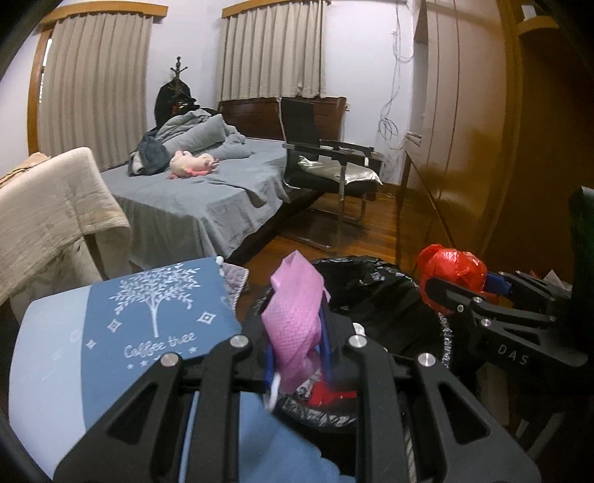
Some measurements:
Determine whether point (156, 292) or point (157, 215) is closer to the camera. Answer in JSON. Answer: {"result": "point (156, 292)"}
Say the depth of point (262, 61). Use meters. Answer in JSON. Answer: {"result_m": 2.169}
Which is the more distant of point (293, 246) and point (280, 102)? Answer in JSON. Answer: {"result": "point (293, 246)"}
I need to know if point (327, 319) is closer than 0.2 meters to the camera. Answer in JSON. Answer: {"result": true}
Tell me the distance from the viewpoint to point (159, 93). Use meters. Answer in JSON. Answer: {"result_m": 2.114}
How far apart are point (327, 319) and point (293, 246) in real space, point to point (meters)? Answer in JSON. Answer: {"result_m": 1.387}
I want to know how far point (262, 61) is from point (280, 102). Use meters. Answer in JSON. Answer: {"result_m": 1.779}
